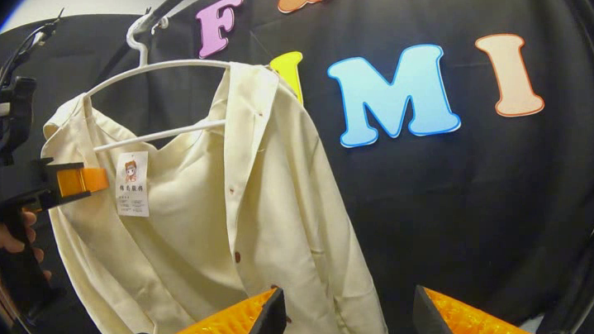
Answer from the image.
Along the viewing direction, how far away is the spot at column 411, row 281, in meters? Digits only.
0.779

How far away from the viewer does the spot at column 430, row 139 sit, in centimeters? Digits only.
66.8

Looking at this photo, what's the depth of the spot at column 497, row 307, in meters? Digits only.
0.670

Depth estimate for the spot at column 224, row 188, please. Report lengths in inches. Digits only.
11.9

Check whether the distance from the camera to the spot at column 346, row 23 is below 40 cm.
no

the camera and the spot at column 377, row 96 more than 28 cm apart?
yes

